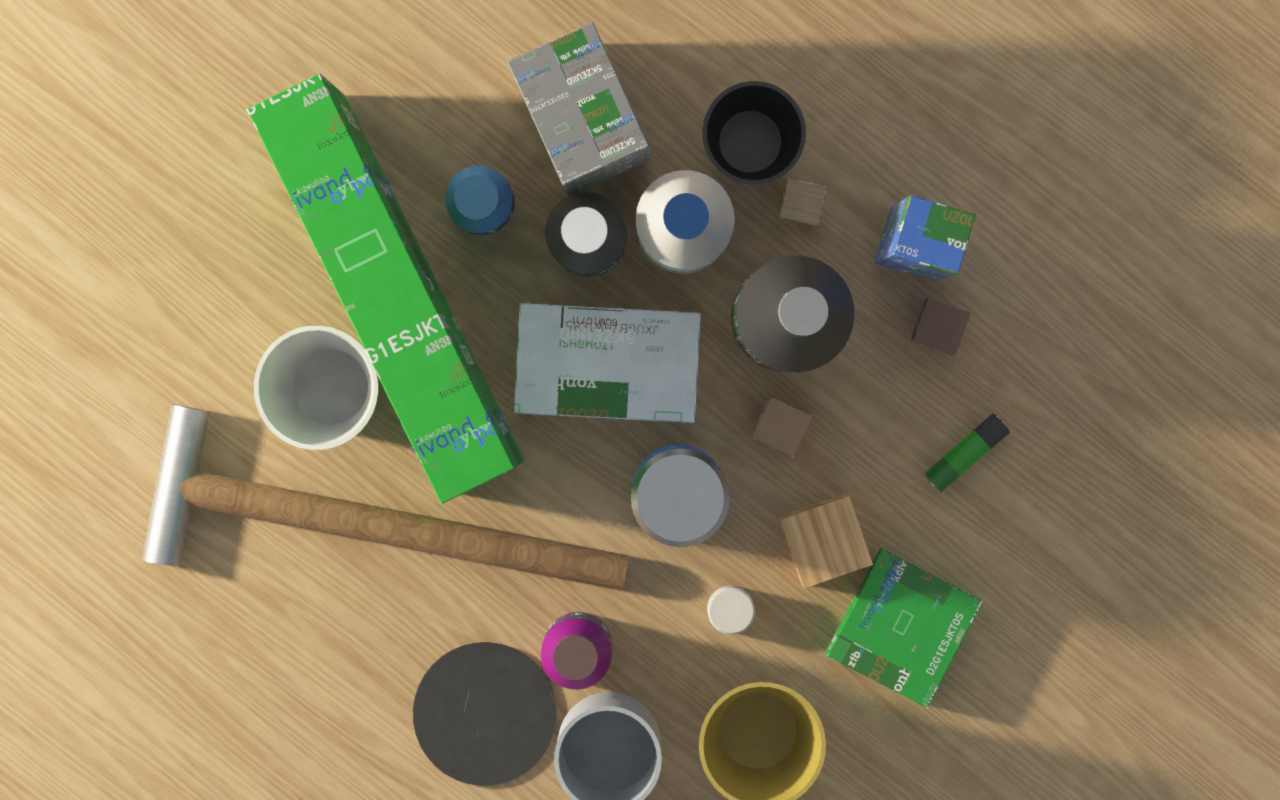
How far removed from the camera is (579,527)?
2.470 metres

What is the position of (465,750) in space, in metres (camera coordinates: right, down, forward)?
(-0.122, 0.246, 2.468)

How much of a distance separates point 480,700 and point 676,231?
39.2 centimetres

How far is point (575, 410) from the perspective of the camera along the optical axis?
7.867 feet

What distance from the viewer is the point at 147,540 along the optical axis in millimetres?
2450

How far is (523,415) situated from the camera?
246.9cm

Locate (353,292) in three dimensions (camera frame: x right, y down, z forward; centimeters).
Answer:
(-18.5, -7.0, 227.8)

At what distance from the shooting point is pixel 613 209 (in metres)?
2.356

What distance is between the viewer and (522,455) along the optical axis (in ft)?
8.094

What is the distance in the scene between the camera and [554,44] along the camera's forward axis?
230.8 centimetres

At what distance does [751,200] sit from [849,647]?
32.0cm

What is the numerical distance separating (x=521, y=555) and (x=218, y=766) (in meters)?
0.262

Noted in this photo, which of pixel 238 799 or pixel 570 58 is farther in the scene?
pixel 238 799

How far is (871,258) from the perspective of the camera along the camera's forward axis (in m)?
2.468

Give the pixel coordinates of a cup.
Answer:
[754, 132]

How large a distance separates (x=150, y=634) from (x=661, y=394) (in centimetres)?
40.3

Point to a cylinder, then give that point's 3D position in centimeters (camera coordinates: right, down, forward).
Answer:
(731, 610), at (6.4, 14.6, 244.4)
